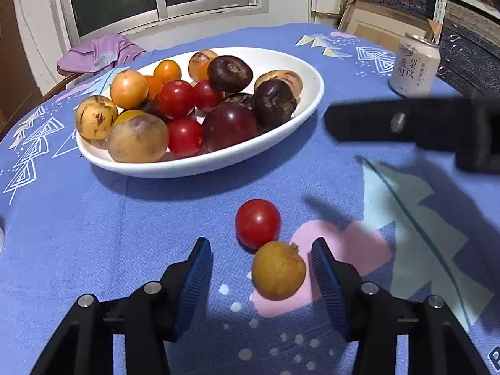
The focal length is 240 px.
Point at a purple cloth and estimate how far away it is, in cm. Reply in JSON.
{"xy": [109, 51], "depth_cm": 69.3}
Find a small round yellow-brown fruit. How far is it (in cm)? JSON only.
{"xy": [279, 270], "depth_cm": 10.4}
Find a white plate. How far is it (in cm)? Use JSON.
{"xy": [262, 60], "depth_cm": 28.1}
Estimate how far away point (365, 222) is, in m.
0.146
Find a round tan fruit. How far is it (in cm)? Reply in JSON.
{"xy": [139, 139], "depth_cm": 13.0}
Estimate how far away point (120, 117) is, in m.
0.159
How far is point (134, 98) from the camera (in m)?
0.183
